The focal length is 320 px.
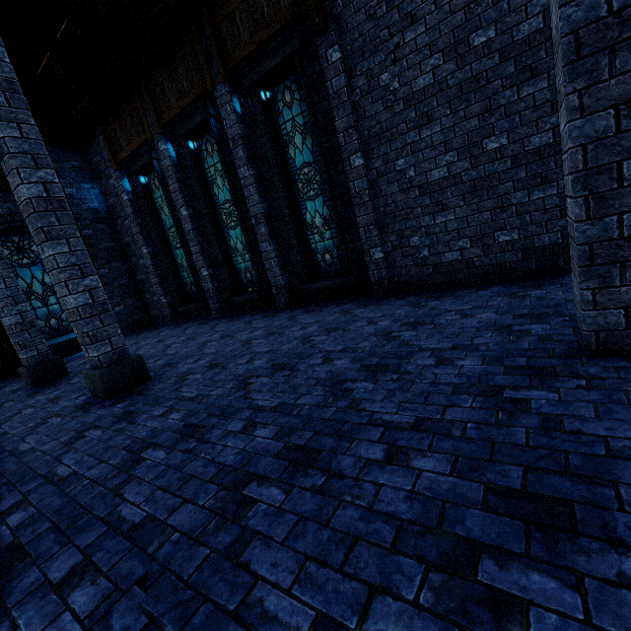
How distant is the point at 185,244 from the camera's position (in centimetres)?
1078

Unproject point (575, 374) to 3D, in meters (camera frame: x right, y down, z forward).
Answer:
(2.10, 0.47, 2.55)

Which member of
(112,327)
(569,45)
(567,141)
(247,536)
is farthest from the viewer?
(112,327)

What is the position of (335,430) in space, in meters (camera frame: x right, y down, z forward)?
(0.17, 0.97, 2.66)

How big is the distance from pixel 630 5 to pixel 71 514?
5349mm

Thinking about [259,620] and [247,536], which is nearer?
[259,620]

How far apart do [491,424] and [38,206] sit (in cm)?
619

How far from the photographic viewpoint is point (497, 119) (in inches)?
202

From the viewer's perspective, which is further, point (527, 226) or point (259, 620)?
point (527, 226)

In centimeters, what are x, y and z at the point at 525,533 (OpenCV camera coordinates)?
(98, 102, 147)

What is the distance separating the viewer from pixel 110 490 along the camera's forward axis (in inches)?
105

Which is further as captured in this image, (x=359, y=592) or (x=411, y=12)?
(x=411, y=12)

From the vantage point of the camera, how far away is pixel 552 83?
466cm

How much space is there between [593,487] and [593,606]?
617 millimetres

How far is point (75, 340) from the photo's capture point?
1084cm

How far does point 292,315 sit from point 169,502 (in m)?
5.62

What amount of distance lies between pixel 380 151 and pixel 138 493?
657cm

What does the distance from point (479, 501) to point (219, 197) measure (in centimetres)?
988

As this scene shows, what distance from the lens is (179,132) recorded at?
905 cm

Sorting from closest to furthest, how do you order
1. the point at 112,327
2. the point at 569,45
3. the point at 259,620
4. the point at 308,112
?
the point at 259,620 < the point at 569,45 < the point at 112,327 < the point at 308,112

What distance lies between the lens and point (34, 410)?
5594 millimetres

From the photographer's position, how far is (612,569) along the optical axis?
4.13ft

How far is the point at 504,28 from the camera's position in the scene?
15.6 ft
